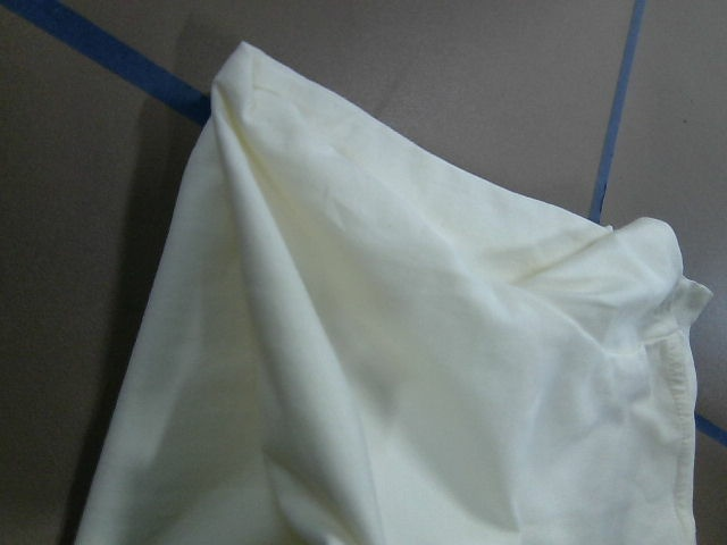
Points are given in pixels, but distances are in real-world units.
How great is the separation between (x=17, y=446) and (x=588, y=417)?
237 mm

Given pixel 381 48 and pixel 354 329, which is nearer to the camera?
pixel 354 329

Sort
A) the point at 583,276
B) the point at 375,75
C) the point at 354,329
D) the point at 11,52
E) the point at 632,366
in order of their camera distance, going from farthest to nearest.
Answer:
the point at 632,366
the point at 583,276
the point at 375,75
the point at 354,329
the point at 11,52

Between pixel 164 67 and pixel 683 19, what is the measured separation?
36.5 centimetres

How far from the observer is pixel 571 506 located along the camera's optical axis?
0.25 m

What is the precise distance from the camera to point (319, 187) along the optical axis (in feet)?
0.58

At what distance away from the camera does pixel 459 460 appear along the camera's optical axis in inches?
8.28

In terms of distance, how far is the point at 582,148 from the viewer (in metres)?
0.29

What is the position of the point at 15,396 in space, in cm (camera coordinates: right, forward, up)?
(-9.1, 13.7, -3.2)

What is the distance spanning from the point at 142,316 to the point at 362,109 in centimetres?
11.2

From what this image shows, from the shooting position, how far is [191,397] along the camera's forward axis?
0.16 metres

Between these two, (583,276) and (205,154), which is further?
(583,276)

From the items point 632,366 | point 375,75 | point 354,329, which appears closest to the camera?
point 354,329

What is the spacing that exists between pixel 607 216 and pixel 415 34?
6.00 inches

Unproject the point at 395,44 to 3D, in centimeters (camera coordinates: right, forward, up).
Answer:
(1.3, 21.7, 9.5)

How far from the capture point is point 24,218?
0.460 feet

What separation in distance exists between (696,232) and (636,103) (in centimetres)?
10.2

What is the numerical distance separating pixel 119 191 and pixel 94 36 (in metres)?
0.04

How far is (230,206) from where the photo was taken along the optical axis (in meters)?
0.17

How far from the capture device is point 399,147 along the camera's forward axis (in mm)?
208

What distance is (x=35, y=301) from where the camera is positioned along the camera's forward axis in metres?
0.14

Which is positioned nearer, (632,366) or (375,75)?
(375,75)

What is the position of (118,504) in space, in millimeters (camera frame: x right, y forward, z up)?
(-69, 147, -64)
